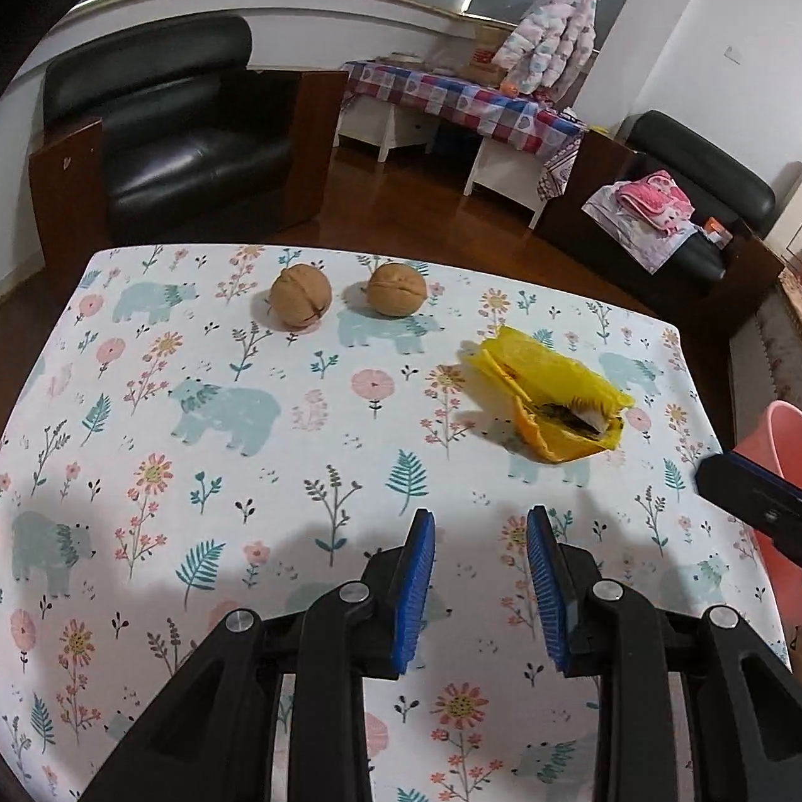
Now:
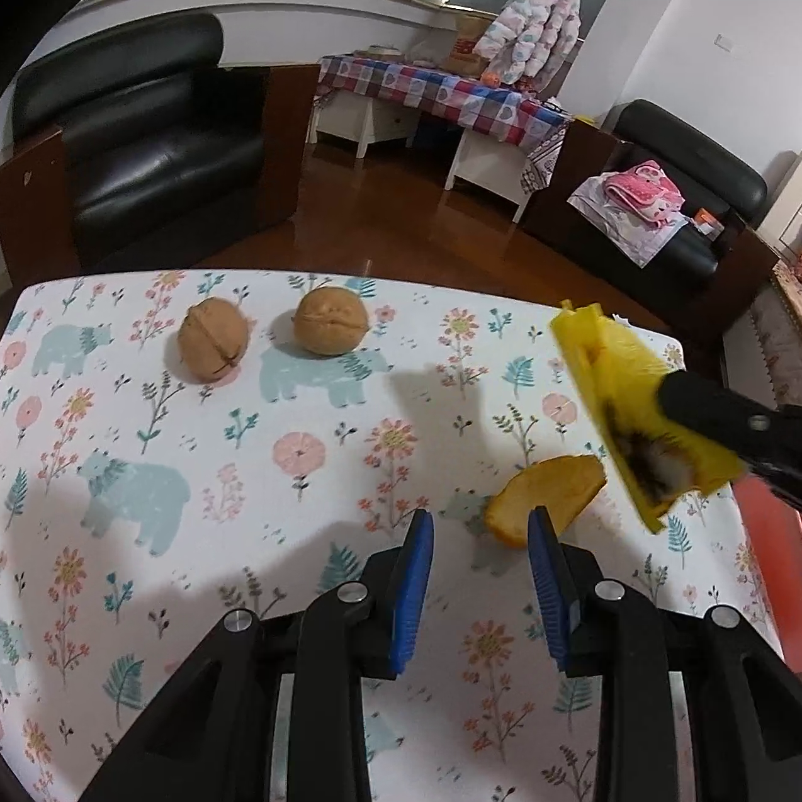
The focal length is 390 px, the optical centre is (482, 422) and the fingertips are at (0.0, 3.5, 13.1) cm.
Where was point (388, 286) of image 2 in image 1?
[438, 269]
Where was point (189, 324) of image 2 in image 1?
[284, 281]
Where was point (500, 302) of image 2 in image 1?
[527, 286]
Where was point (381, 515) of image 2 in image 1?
[438, 432]
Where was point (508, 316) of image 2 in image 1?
[533, 297]
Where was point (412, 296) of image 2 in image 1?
[457, 277]
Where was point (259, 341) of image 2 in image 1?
[336, 303]
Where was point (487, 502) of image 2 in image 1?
[520, 429]
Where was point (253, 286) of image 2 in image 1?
[327, 261]
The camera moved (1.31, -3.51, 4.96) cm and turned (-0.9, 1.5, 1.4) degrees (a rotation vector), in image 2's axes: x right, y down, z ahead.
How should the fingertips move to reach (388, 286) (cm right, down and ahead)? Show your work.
Same point in image 1: (438, 269)
Lens distortion: too large to triangulate
Estimated depth ≈ 21.2 cm
Right of the camera ≈ -5.5 cm
Down from the camera ≈ -7.9 cm
Offset = (right, down, depth) − fingertips = (-5.5, -7.9, 21.2) − (0.0, 3.5, 13.1) = (-5.5, -11.4, 8.1) cm
Between the fingers? no
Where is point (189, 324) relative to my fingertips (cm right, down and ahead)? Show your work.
Same point in image 1: (284, 281)
Lens distortion: too large to triangulate
Estimated depth ≈ 13.1 cm
Right of the camera ≈ -12.9 cm
Down from the camera ≈ -4.3 cm
Offset = (right, down, depth) − fingertips = (-12.9, -4.3, 13.1) − (0.0, 3.5, 13.1) = (-12.9, -7.8, 0.0) cm
Between the fingers? no
